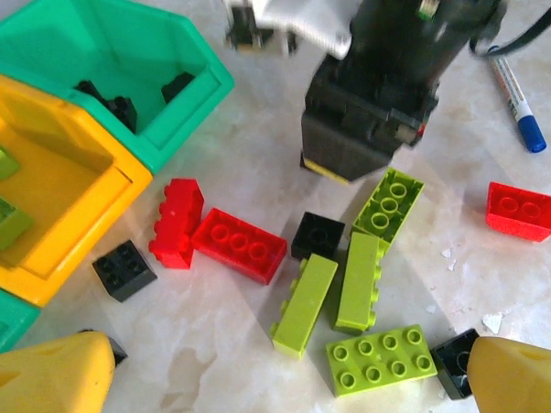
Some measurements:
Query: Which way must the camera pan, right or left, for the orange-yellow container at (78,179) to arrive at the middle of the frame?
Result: Left
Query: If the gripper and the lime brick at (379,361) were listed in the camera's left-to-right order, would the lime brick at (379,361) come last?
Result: Yes
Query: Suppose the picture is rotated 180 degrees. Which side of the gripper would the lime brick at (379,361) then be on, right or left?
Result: Left
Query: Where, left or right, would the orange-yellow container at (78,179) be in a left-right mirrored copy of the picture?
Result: Right
